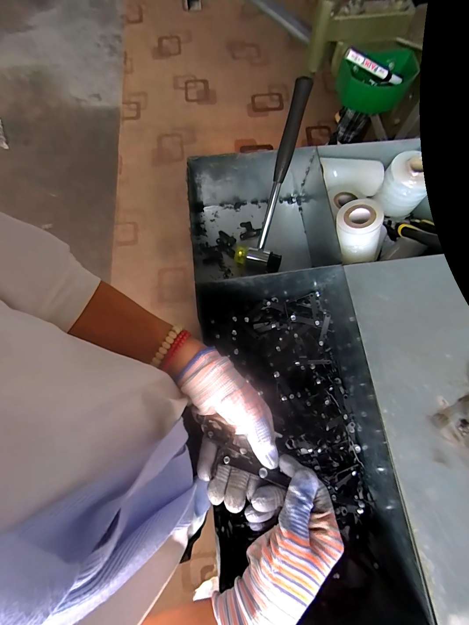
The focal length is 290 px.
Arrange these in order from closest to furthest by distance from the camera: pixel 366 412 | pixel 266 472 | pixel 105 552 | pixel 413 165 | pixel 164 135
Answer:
pixel 105 552, pixel 266 472, pixel 366 412, pixel 413 165, pixel 164 135

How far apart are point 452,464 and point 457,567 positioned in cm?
9.5

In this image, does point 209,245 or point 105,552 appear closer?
point 105,552

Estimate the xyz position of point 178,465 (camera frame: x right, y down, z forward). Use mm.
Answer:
(-48, 131, 250)

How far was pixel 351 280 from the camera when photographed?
0.371m

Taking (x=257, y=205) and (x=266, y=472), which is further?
(x=257, y=205)

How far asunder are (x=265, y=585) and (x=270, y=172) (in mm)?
520

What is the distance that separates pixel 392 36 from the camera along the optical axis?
537 mm

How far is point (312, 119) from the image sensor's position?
1581 millimetres

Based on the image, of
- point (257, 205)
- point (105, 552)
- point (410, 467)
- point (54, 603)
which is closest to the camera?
point (54, 603)

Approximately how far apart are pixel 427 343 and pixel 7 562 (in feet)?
1.336

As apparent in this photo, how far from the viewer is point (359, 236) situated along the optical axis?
14.80 inches

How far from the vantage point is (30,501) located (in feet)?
0.456

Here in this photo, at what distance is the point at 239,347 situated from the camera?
17.62 inches

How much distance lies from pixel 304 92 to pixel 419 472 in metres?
0.496

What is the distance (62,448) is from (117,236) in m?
1.438

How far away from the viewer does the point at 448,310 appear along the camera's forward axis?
1.199ft

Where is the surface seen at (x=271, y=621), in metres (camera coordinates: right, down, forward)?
(0.026, 0.223, 0.210)

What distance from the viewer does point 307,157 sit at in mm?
470

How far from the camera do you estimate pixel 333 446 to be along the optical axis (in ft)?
1.314

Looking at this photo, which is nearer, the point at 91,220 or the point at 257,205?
the point at 257,205

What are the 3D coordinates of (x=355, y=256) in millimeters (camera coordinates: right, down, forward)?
(171, -78, 411)

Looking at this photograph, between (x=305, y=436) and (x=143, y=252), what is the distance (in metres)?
1.268
